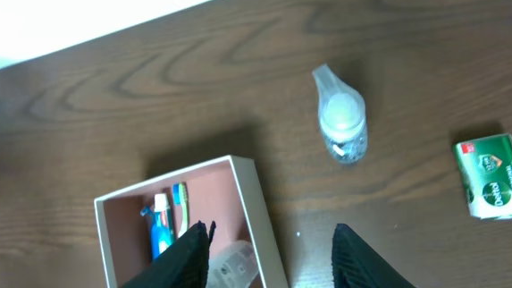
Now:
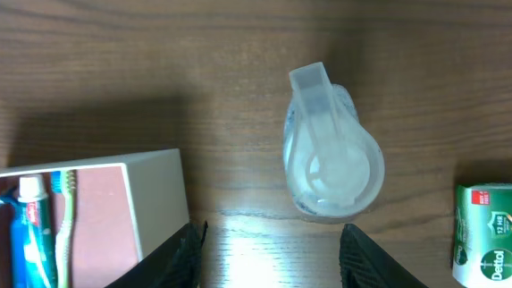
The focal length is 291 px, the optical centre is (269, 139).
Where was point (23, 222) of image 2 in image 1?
[158, 225]
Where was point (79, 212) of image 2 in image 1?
[191, 217]
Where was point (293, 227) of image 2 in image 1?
[342, 201]
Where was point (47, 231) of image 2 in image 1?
[172, 231]
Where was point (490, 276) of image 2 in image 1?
[493, 204]
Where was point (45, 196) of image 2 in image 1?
[169, 207]
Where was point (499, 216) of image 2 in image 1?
[486, 158]
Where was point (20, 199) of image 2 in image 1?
[155, 210]
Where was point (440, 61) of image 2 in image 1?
[416, 68]
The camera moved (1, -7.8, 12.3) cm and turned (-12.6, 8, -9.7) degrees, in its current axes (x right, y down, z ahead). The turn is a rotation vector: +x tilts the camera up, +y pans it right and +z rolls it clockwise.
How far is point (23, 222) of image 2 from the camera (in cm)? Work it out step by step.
Same point in image 1: (158, 225)
Lens distortion: small
Without the rotation = (158, 225) rotated by (12.6, -8, 9.7) degrees = (105, 139)
Shift in y = 139 - 222 = -83 px
Pixels from centre = 139 - 139 = 0 px
Depth = (focal length * move down - pixels from centre * move ahead) / shift = (291 * (-7.8) - 0 * 12.3) / (-83) = (-2269.8 - 0) / (-83) = -2269.8 / (-83) = 27.3 cm
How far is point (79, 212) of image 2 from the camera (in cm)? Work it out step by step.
Same point in image 1: (191, 217)
Lens distortion: small
Without the rotation = (191, 217) rotated by (12.6, -8, 9.7) degrees = (141, 136)
Shift in y = 136 - 212 = -76 px
Pixels from centre = 136 - 139 = -3 px
Depth = (focal length * move down - pixels from centre * move ahead) / shift = (291 * (-7.8) - (-3) * 12.3) / (-76) = (-2269.8 - (-36.9)) / (-76) = -2232.9 / (-76) = 29.4 cm
